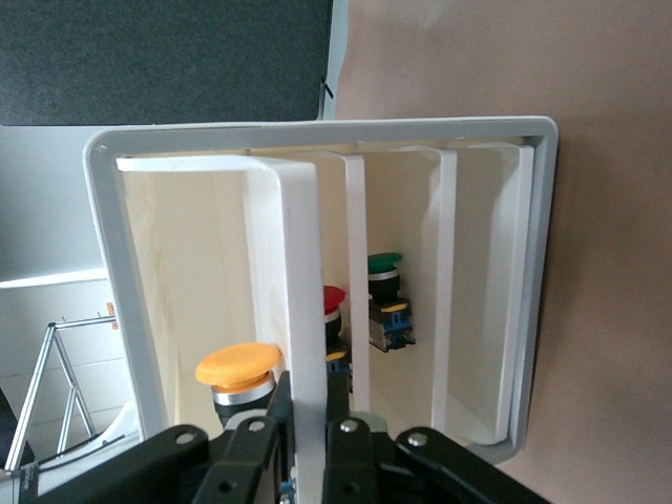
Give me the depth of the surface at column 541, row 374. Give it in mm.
327
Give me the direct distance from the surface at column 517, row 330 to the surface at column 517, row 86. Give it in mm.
193
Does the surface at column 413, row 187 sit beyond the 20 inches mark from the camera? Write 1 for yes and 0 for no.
0
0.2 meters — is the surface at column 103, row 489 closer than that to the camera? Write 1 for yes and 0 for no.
1
